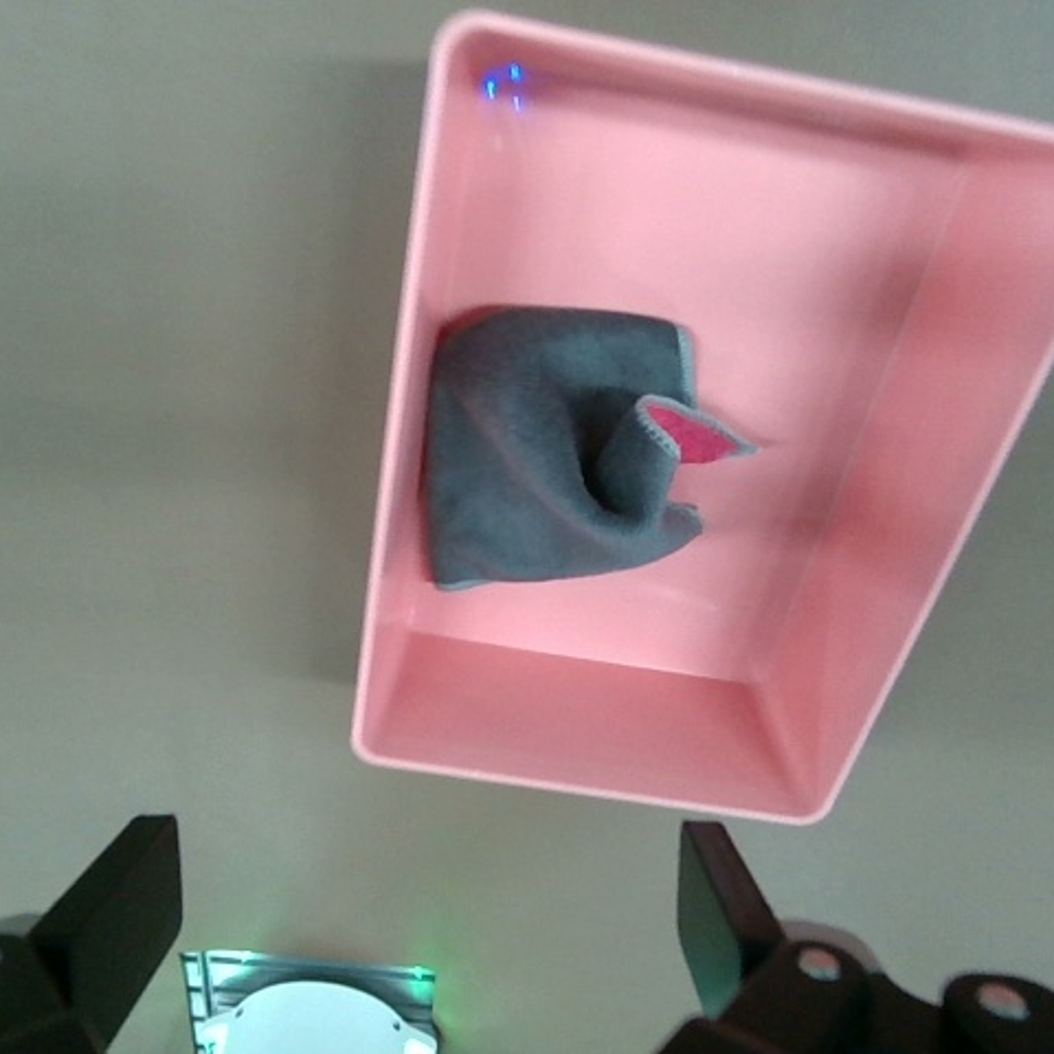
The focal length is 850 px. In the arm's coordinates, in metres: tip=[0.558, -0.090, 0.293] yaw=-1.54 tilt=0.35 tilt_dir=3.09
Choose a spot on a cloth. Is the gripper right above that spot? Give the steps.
Cloth: pixel (556, 449)
Where the gripper would land: (482, 407)
Gap right in the image ~ 0.034 m
Gap up in the image ~ -0.016 m
Image right, in the arm's axes = (cos(yaw), sin(yaw)) = (cos(-1.54), sin(-1.54)) = (0.031, -1.000)
Image up, in the arm's axes = (-sin(yaw), cos(yaw)) = (1.000, 0.031)
Move = gap right * image right + gap up * image up = 0.034 * (0.031, -1.000) + (-0.016) * (1.000, 0.031) = (-0.015, -0.034) m
Target = tip + move = (0.558, -0.090) + (-0.015, -0.034) = (0.543, -0.124) m
Distance to move = sqrt((-0.015)**2 + (-0.034)**2) = 0.037 m
Lined up (within 0.02 m)? 0.037 >= 0.02, so no
